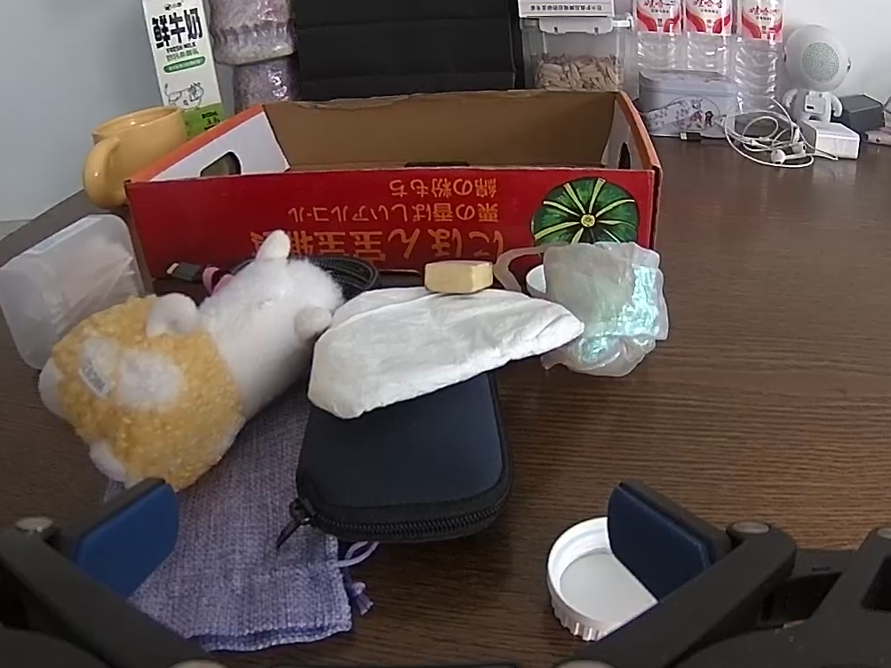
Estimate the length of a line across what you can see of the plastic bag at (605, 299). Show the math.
Actual size ≈ 5.7 cm
Edges: (605, 375), (606, 242)
Apparent size = √((606 - 605)² + (375 - 242)²) = 133 px
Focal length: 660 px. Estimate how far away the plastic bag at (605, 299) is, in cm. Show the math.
Distance from the camera = focal length × actual size / apparent size = 660 × 5.7 / 133 = 28.3 cm
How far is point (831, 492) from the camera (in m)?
0.213
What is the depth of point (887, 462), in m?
0.219
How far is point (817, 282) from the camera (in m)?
0.351
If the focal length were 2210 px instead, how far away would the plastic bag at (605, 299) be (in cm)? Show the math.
Distance from the camera = focal length × actual size / apparent size = 2210 × 5.7 / 133 = 94.7 cm
